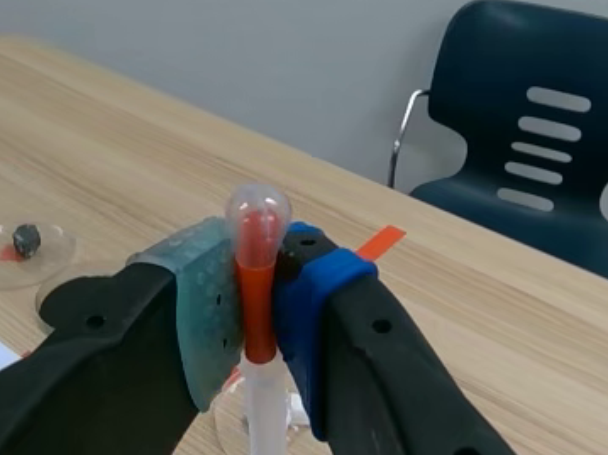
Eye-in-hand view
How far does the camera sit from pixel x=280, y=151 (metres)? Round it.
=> Approximately 0.74 m.
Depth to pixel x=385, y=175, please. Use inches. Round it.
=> It's about 53 in away.
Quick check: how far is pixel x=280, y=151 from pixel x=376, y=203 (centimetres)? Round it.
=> Somewhere around 14 cm.
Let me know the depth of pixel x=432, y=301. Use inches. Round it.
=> It's roughly 21 in from the lens.
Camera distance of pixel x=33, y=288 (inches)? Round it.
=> Close to 20 in.
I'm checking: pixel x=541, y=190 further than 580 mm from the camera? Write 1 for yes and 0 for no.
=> 1
